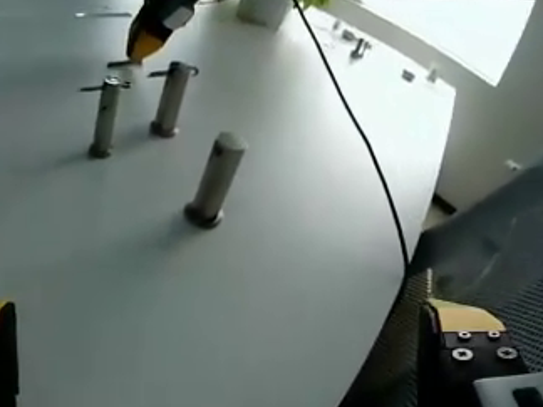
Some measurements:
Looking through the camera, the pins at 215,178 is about 221 mm away.
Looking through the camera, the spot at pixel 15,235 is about 167 mm away.
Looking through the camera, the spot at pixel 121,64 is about 373 mm away.
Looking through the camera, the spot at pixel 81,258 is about 181 mm away.
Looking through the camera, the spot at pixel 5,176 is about 190 mm away.
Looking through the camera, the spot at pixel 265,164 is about 336 mm away.
